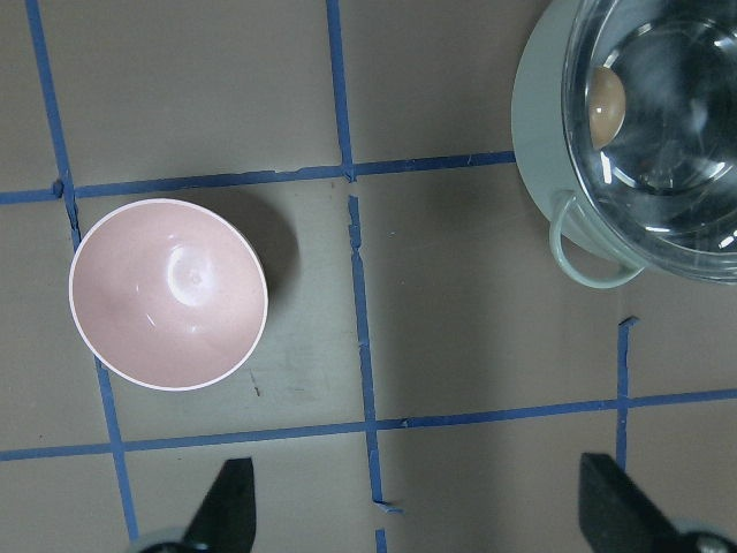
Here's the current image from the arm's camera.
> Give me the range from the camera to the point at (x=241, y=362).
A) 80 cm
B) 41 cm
B)
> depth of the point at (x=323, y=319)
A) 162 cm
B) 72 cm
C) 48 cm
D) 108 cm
C)
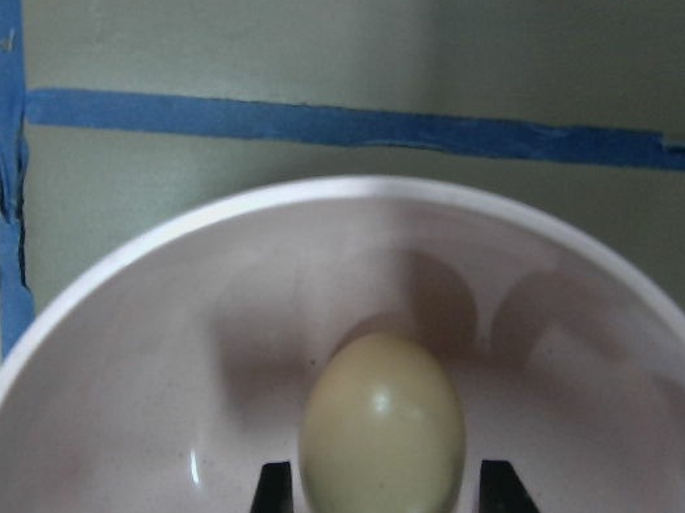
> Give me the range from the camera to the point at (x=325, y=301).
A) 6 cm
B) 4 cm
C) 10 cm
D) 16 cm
D)
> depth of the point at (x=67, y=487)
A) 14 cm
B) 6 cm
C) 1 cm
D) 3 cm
A)
